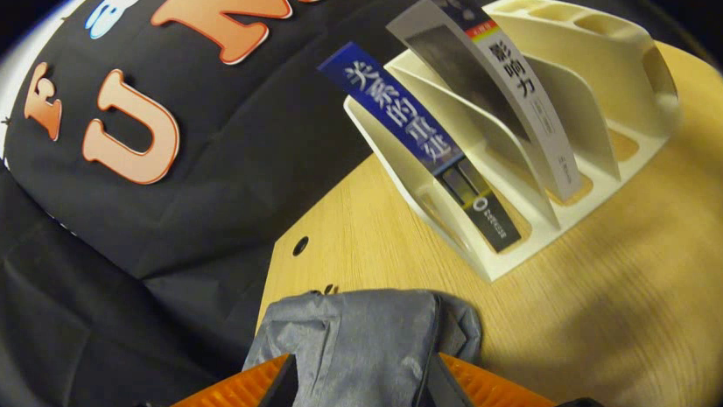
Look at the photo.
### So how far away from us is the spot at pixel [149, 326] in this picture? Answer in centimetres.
Approx. 64.1cm

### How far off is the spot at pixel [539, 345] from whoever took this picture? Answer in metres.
Approx. 0.173m

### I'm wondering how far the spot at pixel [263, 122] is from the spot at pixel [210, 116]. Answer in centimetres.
Approx. 13.1cm

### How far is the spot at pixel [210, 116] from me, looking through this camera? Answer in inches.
Approx. 22.3in

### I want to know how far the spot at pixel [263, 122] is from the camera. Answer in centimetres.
Approx. 60.9cm

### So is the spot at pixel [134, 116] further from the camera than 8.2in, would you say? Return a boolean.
True

